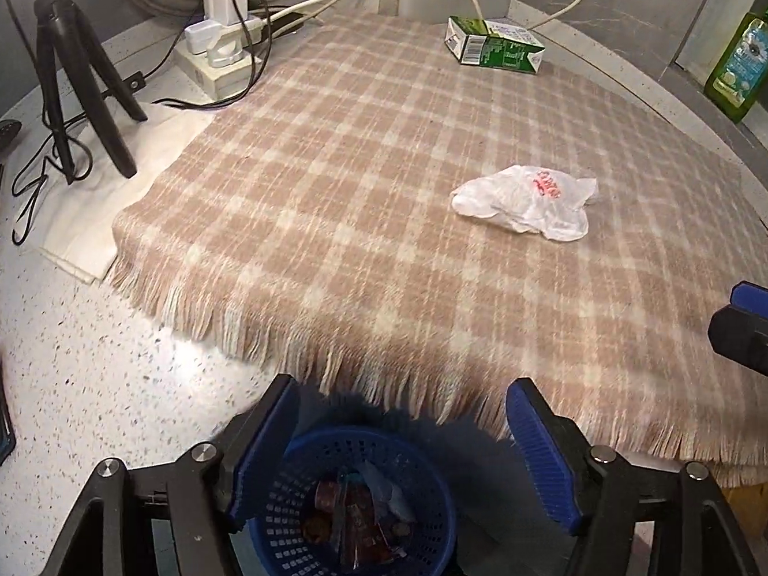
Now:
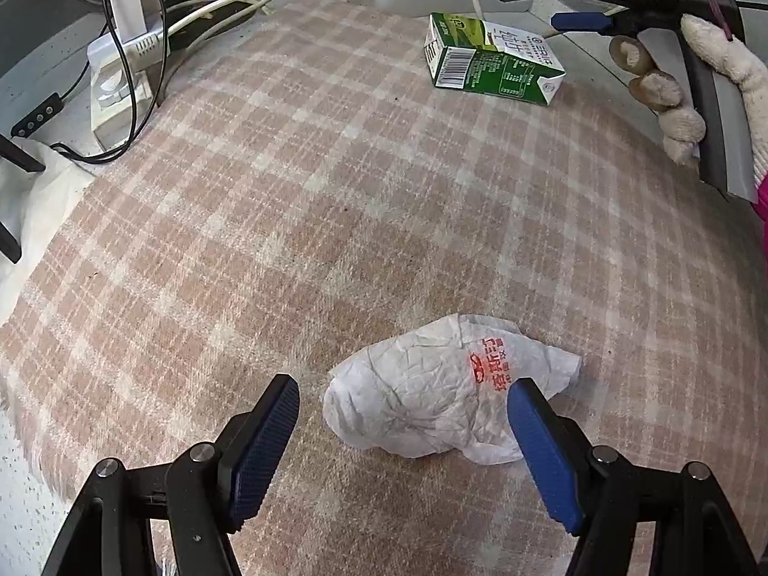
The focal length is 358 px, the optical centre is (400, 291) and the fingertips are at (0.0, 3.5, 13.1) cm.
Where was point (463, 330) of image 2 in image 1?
[524, 169]
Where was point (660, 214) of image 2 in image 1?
[630, 135]
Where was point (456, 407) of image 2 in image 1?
[533, 206]
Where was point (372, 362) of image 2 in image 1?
[477, 184]
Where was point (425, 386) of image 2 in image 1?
[512, 193]
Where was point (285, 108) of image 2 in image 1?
[367, 73]
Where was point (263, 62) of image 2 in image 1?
[337, 48]
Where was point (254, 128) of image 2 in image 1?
[350, 83]
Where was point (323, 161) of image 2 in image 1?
[407, 99]
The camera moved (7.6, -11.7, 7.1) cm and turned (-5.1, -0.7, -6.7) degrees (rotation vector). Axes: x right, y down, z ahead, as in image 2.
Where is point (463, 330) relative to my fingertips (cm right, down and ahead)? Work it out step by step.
Same point in image 1: (524, 169)
Lens distortion: too large to triangulate
Depth ≈ 16.0 cm
Right of the camera = (x - centre x) × depth / focal length = (463 - 400) × 16.0 / 358 = 2.8 cm
Down from the camera = (y - centre y) × depth / focal length = (330 - 291) × 16.0 / 358 = 1.7 cm
Offset = (right, down, depth) - fingertips = (2.8, 1.7, 16.0) - (0.0, 3.5, 13.1) = (2.8, -1.8, 2.9) cm
Between the fingers? no
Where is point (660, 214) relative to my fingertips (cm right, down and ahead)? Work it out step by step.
Same point in image 1: (630, 135)
Lens distortion: too large to triangulate
Depth ≈ 24.2 cm
Right of the camera ≈ 22.4 cm
Down from the camera ≈ -6.5 cm
Offset = (right, down, depth) - fingertips = (22.4, -6.5, 24.2) - (0.0, 3.5, 13.1) = (22.4, -10.0, 11.1) cm
Between the fingers? no
